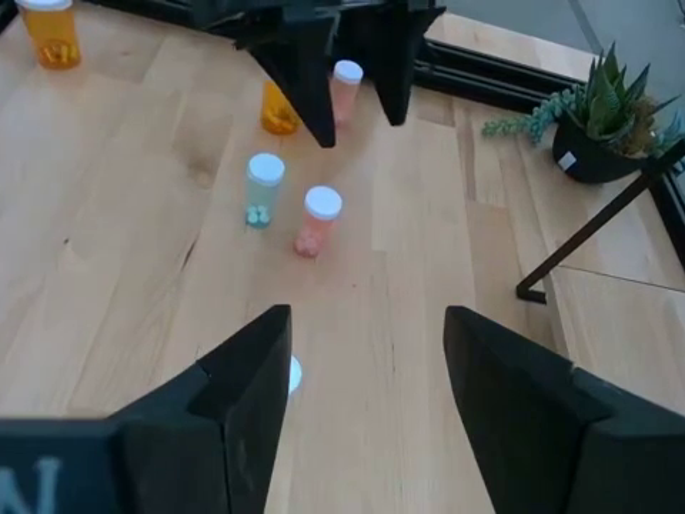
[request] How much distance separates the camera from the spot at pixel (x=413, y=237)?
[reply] Around 16.5 inches.
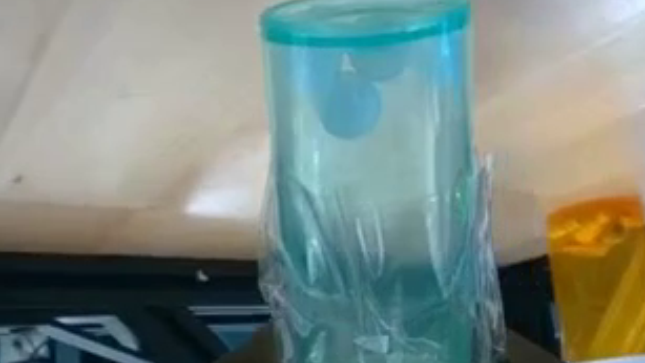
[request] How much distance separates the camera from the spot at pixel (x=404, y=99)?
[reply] Around 3.1 inches.
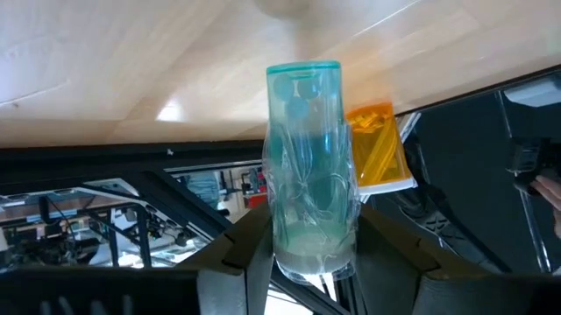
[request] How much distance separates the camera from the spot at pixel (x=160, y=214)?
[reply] Around 8.3 inches.
